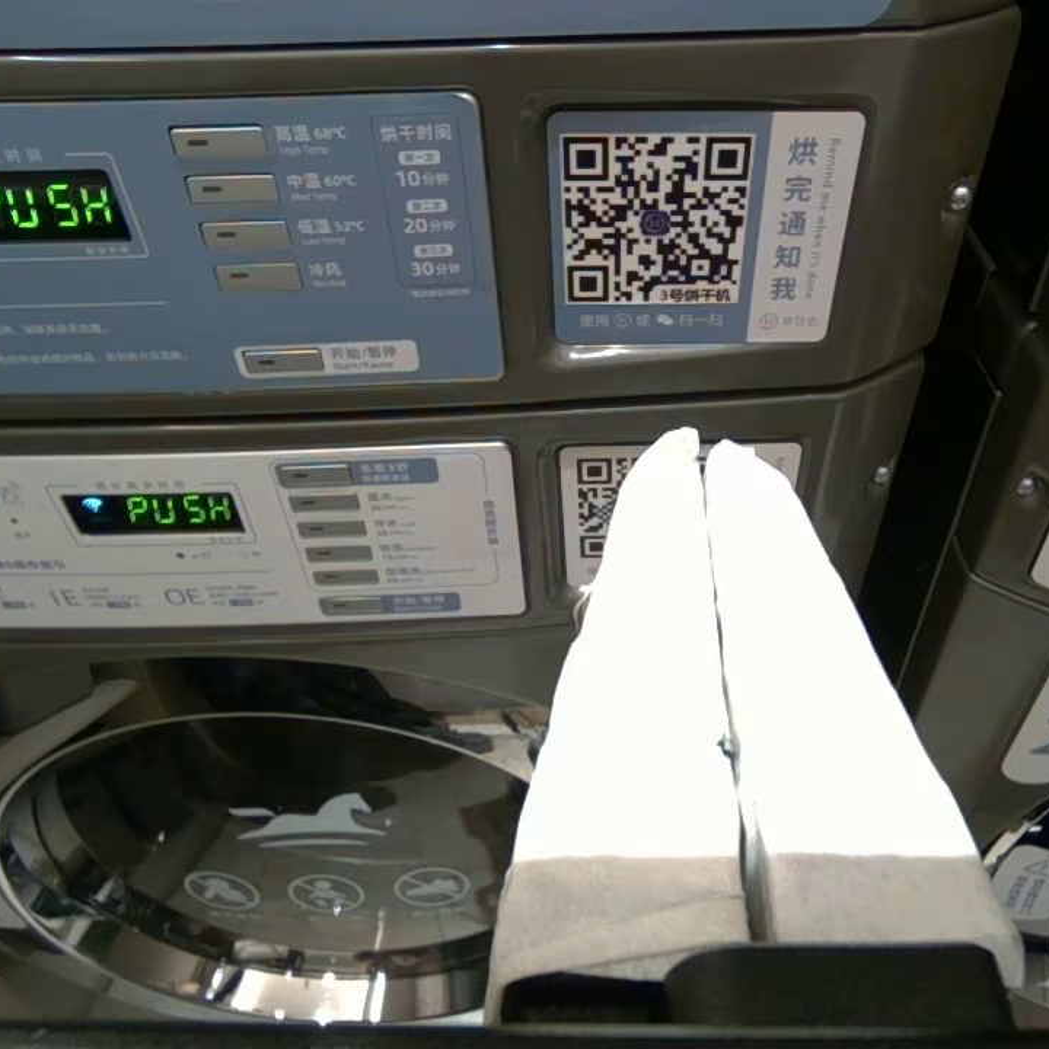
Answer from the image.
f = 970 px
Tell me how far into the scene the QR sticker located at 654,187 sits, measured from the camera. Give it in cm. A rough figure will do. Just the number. 31
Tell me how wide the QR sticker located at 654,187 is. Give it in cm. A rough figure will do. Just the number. 6
